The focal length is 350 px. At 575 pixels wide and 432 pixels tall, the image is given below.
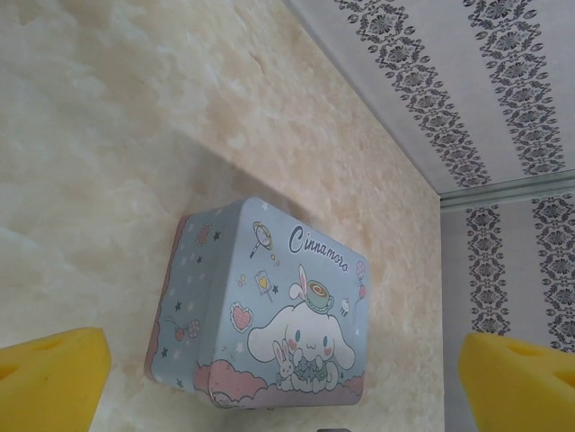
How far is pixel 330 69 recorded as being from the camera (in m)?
0.50

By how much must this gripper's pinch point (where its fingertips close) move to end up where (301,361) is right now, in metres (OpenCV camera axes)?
(0.013, 0.066, 0.156)

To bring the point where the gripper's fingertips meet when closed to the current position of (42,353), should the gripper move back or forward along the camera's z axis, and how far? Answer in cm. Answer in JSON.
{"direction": "back", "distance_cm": 1.9}

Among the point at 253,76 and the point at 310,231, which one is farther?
the point at 253,76

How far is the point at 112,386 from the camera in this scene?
222mm

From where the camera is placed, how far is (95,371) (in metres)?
0.09

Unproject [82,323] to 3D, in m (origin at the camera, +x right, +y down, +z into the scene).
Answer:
(-0.122, 0.064, 0.214)

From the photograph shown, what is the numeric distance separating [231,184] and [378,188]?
12.49 inches

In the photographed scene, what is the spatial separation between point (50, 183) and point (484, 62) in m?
0.58

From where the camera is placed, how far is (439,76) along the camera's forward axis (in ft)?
1.83

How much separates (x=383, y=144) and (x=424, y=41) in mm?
168

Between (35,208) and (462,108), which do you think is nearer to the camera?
(35,208)

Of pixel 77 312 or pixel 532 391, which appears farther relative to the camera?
pixel 77 312

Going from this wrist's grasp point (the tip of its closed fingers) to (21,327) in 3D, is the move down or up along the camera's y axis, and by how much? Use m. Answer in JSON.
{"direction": "down", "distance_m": 0.025}

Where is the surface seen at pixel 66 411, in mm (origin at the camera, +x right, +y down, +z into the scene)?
(-48, 43, 77)

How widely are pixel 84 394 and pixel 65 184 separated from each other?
0.562 feet

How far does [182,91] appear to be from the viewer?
11.72 inches

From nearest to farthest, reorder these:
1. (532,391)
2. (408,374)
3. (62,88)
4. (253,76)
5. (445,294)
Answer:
(532,391) < (62,88) < (253,76) < (408,374) < (445,294)

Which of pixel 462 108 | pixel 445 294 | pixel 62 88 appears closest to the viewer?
pixel 62 88

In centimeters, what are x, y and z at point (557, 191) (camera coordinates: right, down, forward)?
(58.4, -5.9, 73.9)

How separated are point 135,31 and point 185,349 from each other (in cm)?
23.8

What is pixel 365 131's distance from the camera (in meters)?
0.56

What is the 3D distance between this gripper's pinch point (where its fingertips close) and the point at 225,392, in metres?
0.12

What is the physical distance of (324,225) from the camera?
17.06 inches

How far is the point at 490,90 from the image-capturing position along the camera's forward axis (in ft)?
1.87

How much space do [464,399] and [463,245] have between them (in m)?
0.33

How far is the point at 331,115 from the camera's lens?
1.589 feet
